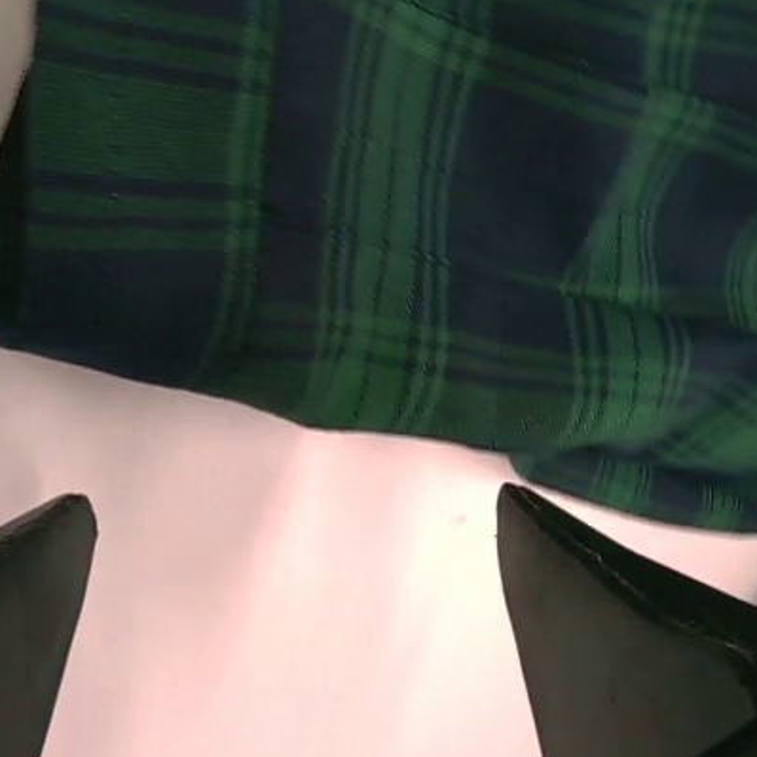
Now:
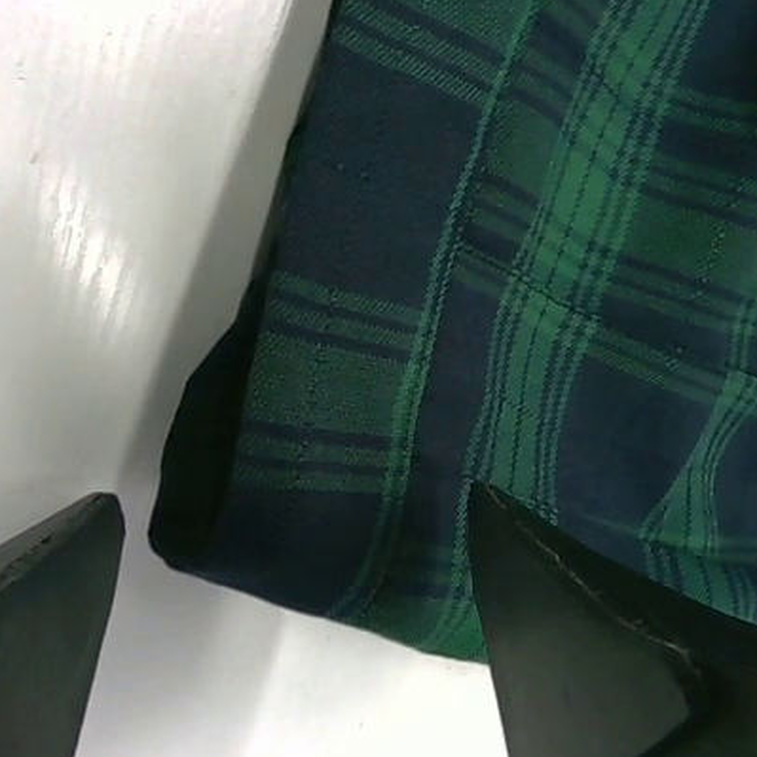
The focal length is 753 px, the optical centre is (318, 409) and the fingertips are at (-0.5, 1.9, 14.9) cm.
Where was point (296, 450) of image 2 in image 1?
[105, 204]
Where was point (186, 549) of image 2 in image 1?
[7, 323]
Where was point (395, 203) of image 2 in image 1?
out of view
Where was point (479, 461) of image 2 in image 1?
[340, 210]
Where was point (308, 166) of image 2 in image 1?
out of view
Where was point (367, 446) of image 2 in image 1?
[197, 197]
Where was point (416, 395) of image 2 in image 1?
[256, 133]
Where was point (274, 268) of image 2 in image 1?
out of view
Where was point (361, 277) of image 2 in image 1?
out of view
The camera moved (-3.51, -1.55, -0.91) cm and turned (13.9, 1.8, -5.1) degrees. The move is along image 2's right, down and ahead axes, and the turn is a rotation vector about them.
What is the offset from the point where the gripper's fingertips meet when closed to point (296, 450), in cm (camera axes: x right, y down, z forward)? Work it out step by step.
Match in image 1: (105, 204)
Lens distortion: small
Corrected for the turn = (105, 204) rotated by (-13.9, -1.8, 5.1) degrees = (98, 372)
Shift in x = 98 - 296 = -198 px
Pixels from centre = 98 - 318 = -220 px
Depth = (focal length * move right - pixels from centre * move ahead) / shift = (753 * (-3.51) - (-220) * (-0.91)) / (-198) = (-2643.03 - 200.2) / (-198) = -2843.23 / (-198) = 14.4 cm
Right of the camera = (x - centre x) * depth / focal length = (296 - 318) * 14.4 / 753 = -0.4 cm
Down from the camera = (y - centre y) * depth / focal length = (450 - 409) * 14.4 / 753 = 0.8 cm
From the fingertips = (right, down, depth) - fingertips = (-0.4, 0.8, 14.4) - (-0.5, 1.9, 14.9) = (0.1, -1.1, -0.5) cm
Between the fingers? maybe
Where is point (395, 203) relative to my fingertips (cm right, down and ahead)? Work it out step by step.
Match in image 1: out of view, so can't triangulate
Depth by eye ~ 15.2 cm
Right of the camera = (x - centre x) * depth / focal length = (395 - 318) * 15.2 / 753 = 1.6 cm
Down from the camera = (y - centre y) * depth / focal length = (203 - 409) * 15.2 / 753 = -4.2 cm
From the fingertips = (right, down, depth) - fingertips = (1.6, -4.2, 15.2) - (-0.5, 1.9, 14.9) = (2.1, -6.1, 0.3) cm
Between the fingers? no
